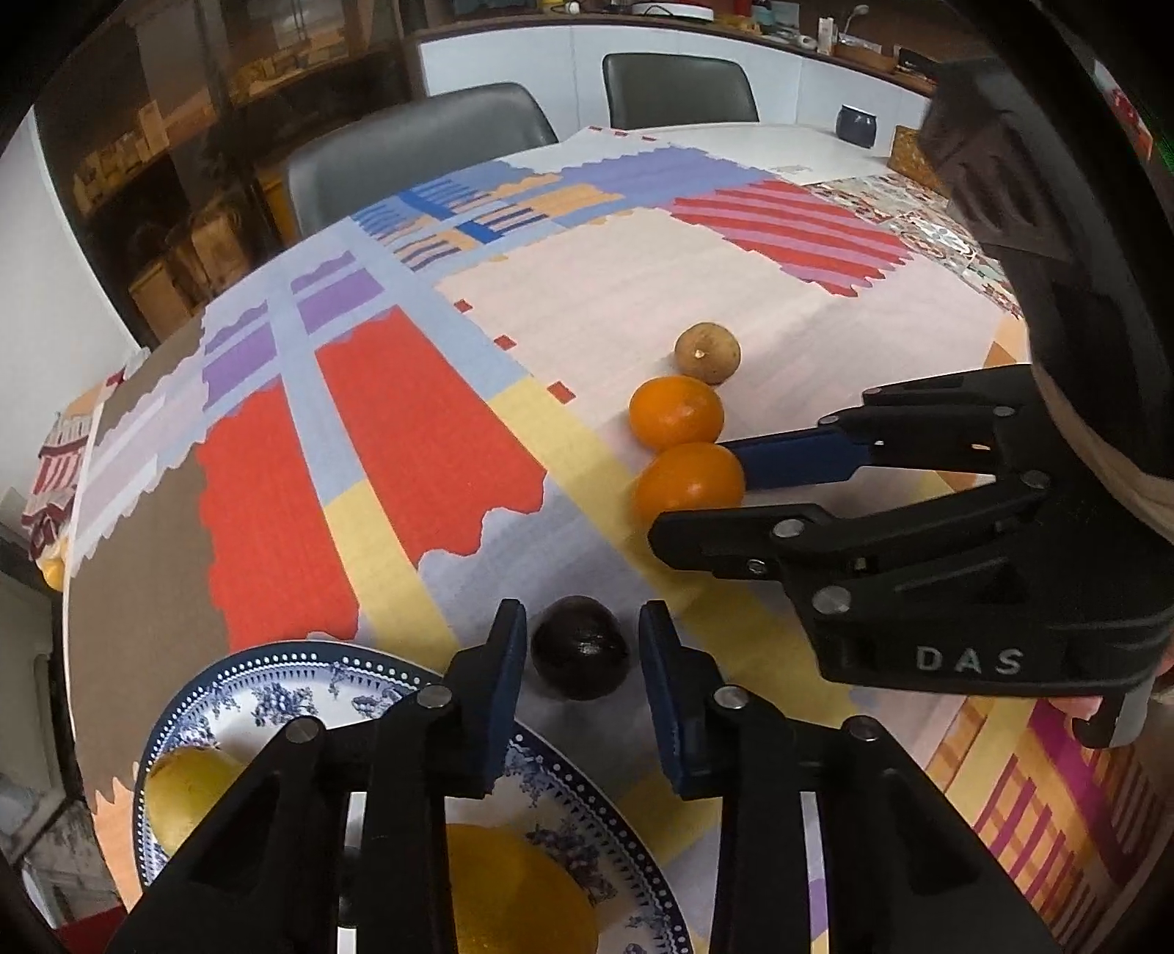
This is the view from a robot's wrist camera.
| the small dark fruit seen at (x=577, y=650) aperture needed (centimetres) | 2.5 |
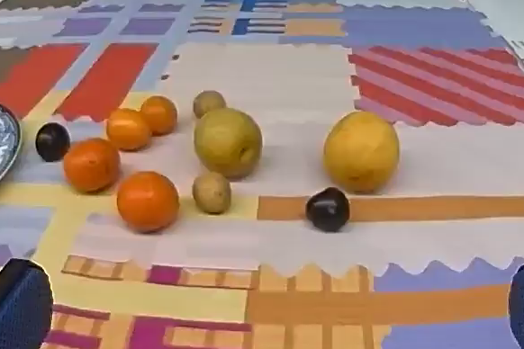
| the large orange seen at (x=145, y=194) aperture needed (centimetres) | 4.1 |
